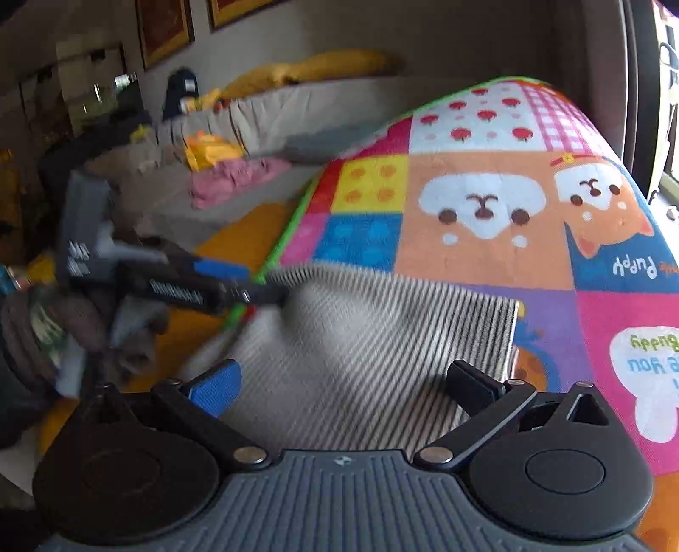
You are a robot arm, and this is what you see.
point column 478, row 190 z-depth: 353 millimetres.
point column 475, row 357 depth (from camera): 144 millimetres.
point column 245, row 112 camera depth: 1297 millimetres.
extra camera distance point column 442, row 70 compared to point column 568, row 285: 708 millimetres.
